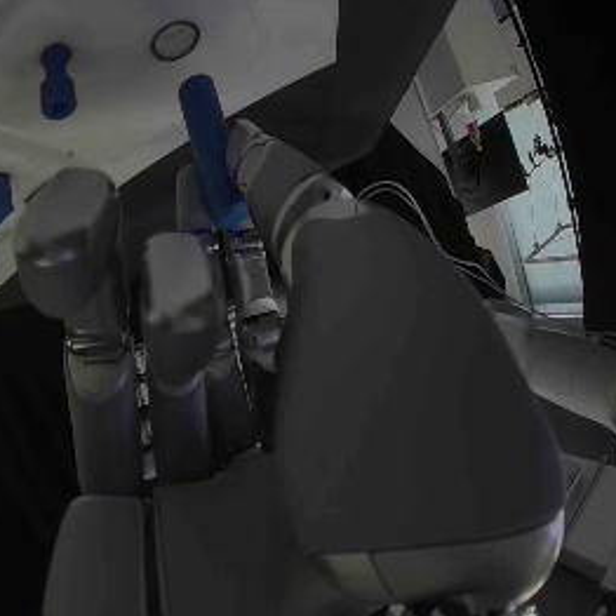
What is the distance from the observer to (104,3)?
75 mm

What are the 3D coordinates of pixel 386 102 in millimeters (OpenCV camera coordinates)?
(99, -204, 353)

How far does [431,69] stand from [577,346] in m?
1.34

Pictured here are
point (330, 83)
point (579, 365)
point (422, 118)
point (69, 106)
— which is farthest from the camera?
point (422, 118)

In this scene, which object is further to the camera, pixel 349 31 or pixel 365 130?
pixel 365 130

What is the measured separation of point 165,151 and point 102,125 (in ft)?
0.25

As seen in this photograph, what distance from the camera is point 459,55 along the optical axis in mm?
1160

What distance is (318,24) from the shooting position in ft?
0.51

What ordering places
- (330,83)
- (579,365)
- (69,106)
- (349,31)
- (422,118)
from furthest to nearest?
(422,118) → (579,365) → (330,83) → (349,31) → (69,106)

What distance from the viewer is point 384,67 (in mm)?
251

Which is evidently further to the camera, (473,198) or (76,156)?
(473,198)

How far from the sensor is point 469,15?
1.16 metres

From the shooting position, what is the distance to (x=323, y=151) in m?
0.45

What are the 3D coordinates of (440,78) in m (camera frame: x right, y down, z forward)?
(0.642, -0.868, 1.272)

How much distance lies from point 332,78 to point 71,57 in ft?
0.67

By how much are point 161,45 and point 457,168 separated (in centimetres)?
175.0

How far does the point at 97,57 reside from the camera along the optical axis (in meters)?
0.10

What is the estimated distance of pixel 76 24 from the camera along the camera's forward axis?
2.95 inches

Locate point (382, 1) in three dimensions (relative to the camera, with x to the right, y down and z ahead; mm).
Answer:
(46, -152, 156)

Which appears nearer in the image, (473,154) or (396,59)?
(396,59)

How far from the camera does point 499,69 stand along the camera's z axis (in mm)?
1227

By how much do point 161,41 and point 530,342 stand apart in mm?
548

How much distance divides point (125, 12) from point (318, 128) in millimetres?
280
